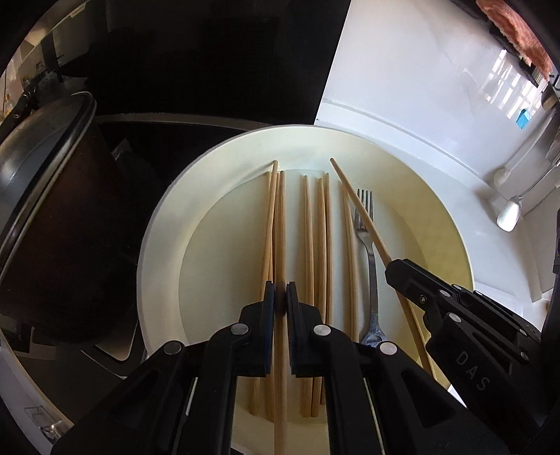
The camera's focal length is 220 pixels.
(1) Range to the bowl located at [165, 224]?
A) 240 mm
B) 139 mm
Solution: B
(2) How far away from the viewer does point [257, 120] sit?
A) 167 mm
B) 291 mm
C) 95 mm
D) 55 mm
Solution: B
(3) Point [187, 70] from the bowl located at [165, 224], distance?
A) 383 mm
B) 247 mm
Solution: B
(4) Quick one: depth of point [236, 229]?
A) 89 mm
B) 194 mm
C) 18 mm
D) 40 mm
Solution: B
(5) Which of point [277, 85] and point [188, 249] is the camera farther from?
A) point [277, 85]
B) point [188, 249]
Solution: A
(6) Which has the lower depth value, point [287, 206] or point [291, 387]?
A) point [287, 206]
B) point [291, 387]
Solution: B
